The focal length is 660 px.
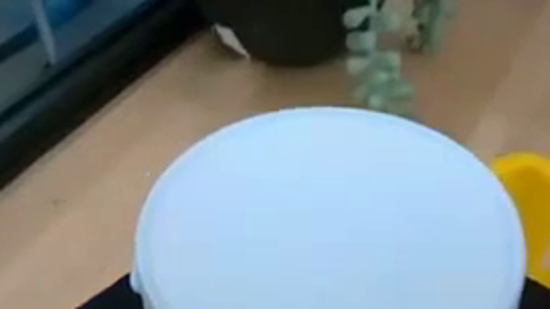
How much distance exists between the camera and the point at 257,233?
7.2 centimetres

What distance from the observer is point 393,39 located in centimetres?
32.6

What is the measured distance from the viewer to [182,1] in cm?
32.2

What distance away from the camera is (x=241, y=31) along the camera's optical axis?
0.288 metres

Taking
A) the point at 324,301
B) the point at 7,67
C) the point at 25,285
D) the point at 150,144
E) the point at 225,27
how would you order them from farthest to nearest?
the point at 7,67 → the point at 225,27 → the point at 150,144 → the point at 25,285 → the point at 324,301

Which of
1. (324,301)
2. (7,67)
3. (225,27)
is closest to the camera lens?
(324,301)

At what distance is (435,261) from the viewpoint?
69 mm

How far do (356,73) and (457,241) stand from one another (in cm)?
20.3

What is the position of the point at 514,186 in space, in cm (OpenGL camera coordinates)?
(6.2, -0.9, -17.3)

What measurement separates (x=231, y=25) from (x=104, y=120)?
0.228ft

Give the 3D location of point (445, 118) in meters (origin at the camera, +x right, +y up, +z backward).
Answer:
(0.072, 0.015, -0.282)

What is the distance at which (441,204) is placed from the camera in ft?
0.244

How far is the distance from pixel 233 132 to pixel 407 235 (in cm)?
2.6

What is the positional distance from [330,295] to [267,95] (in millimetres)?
231

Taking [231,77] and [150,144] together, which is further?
[231,77]

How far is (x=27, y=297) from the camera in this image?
212mm

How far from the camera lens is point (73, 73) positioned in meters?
0.280

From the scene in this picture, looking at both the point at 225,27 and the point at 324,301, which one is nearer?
the point at 324,301

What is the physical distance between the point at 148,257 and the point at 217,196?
0.011 m

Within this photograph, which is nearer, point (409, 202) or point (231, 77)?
point (409, 202)

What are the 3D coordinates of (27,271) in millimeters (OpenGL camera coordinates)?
(-85, -40, -220)

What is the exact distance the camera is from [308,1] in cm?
26.8

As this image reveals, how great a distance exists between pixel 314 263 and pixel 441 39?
274 mm
